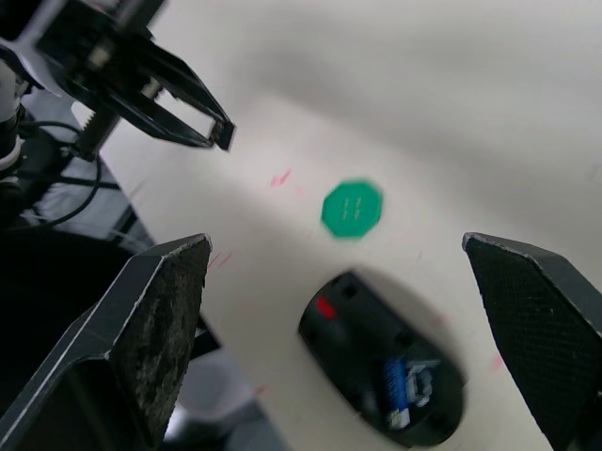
Q1. Quick one: depth of the spot at pixel (491,305)?
A1. 89 millimetres

Q2. Given the spot at pixel (510,263) and the spot at pixel (157,221), return the one farther from the camera.
A2. The spot at pixel (157,221)

Q3. Report the depth value at the spot at pixel (411,195).
A3. 250 millimetres

Q4. From where this photo was taken, how far away is the spot at pixel (169,77)?
A4. 182 millimetres

Q5. Kindly provide the distance between the spot at pixel (169,77) and the spot at pixel (411,195).
A5. 166 millimetres

Q6. i need the depth for the spot at pixel (152,308)
A6. 66 millimetres

Q7. How far is the spot at pixel (289,236) from me, looking through this camera?
A7. 287 millimetres

